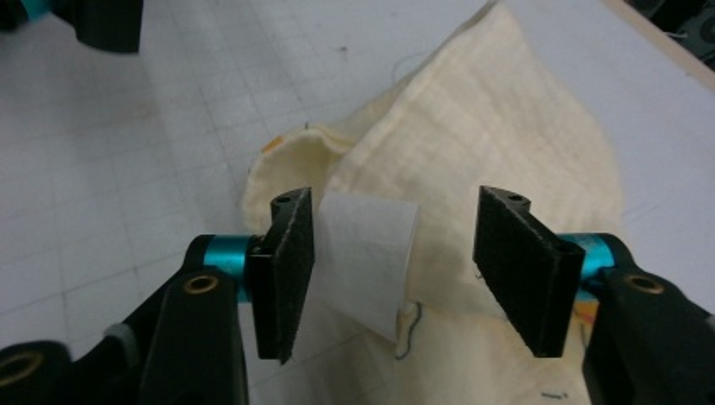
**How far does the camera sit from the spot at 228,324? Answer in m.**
0.054 meters.

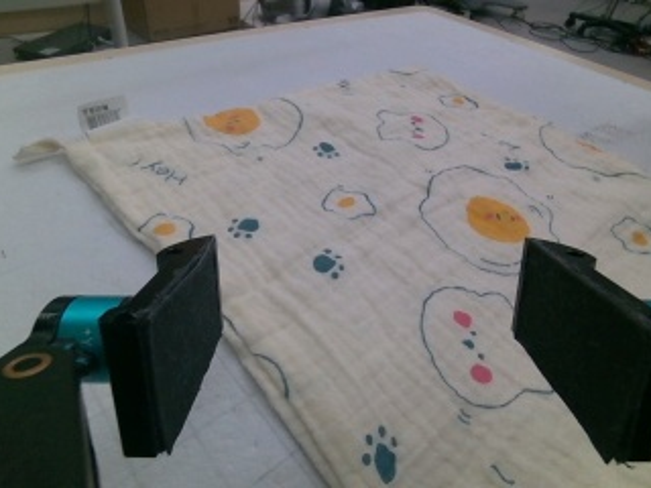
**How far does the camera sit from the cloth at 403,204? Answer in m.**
0.239 meters.

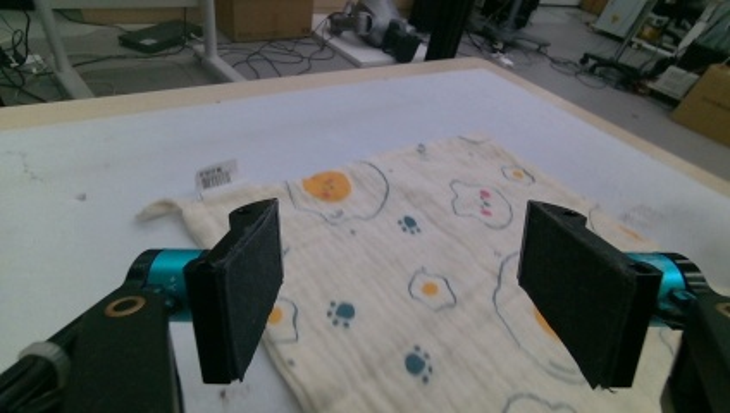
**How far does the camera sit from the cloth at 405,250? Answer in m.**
0.241 meters.

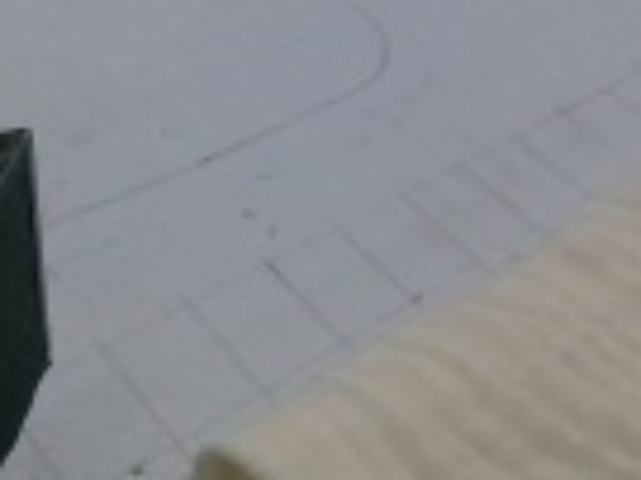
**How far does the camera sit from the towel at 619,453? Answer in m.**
0.167 meters.

